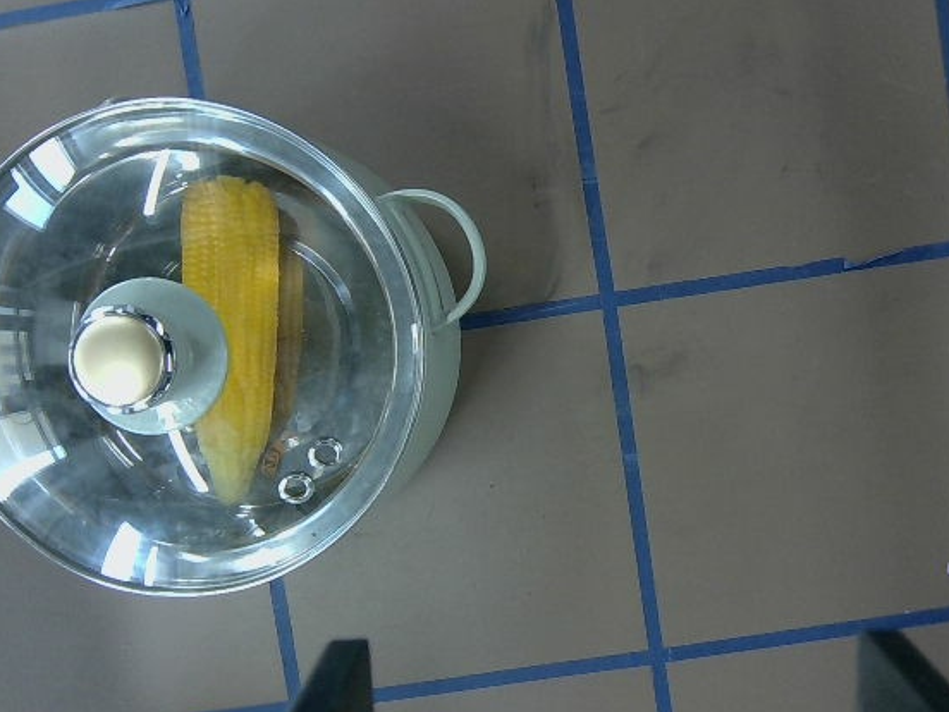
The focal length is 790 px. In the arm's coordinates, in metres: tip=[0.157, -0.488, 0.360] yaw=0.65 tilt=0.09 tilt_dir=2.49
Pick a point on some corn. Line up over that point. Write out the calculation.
Corn: pixel (229, 214)
Spot straight below the gripper: (582, 439)
Offset right in the picture ≈ -0.186 m
Offset up in the picture ≈ 0.134 m
Picture right, in the arm's axes = (cos(yaw), sin(yaw)) = (cos(0.65), sin(0.65)) = (0.796, 0.605)
Picture up, in the arm's axes = (-sin(yaw), cos(yaw)) = (-0.605, 0.796)
Move = offset right * picture right + offset up * picture up = -0.186 * (0.796, 0.605) + 0.134 * (-0.605, 0.796) = (-0.229, -0.006) m
New position = tip + move = (0.157, -0.488) + (-0.229, -0.006) = (-0.072, -0.494) m
Distance to move = sqrt((-0.229)^2 + (-0.006)^2) = 0.229 m
Lined up to begin with (within 0.02 m)? 0.229 >= 0.02, so no
